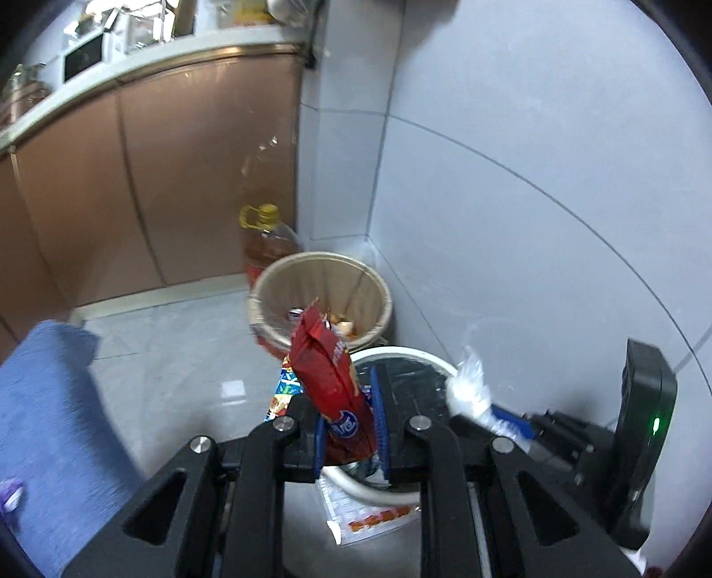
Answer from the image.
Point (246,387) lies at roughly 25.5 inches from the camera.
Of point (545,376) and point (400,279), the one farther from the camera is point (400,279).
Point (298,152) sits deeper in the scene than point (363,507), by 6.1 inches.
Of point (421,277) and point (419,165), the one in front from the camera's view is point (419,165).
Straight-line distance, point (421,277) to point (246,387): 20.0 inches.
